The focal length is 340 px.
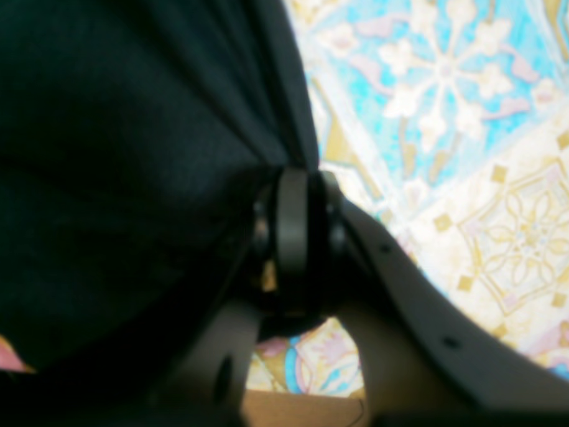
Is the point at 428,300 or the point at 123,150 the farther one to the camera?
the point at 123,150

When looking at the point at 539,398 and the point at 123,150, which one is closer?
the point at 539,398

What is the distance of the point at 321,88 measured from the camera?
13.5 centimetres

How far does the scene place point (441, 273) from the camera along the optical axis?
0.154 m

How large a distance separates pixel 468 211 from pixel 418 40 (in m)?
0.076

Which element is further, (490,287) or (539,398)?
(490,287)

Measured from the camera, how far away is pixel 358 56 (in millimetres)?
134

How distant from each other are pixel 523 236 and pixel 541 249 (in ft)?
0.042

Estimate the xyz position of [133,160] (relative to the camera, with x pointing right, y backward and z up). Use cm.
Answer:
(-5.3, -12.4, 1.9)

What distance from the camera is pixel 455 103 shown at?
0.140m

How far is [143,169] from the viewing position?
0.409 feet

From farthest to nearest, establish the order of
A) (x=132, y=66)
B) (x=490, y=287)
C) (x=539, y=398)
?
1. (x=490, y=287)
2. (x=132, y=66)
3. (x=539, y=398)

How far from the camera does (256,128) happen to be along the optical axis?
0.411ft

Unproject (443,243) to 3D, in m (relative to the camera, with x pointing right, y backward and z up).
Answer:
(0.072, -0.151, -0.014)

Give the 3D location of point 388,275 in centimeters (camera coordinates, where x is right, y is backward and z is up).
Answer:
(2.1, -6.9, -1.3)

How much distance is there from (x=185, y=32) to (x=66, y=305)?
0.350 ft

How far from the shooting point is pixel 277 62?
0.388ft

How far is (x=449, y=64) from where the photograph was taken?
13.7cm

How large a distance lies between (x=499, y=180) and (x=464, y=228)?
27 millimetres

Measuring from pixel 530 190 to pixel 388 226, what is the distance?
0.069m

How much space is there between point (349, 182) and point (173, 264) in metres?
0.077

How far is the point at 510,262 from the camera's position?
6.15 inches

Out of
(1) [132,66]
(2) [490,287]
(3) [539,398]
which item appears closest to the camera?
(3) [539,398]
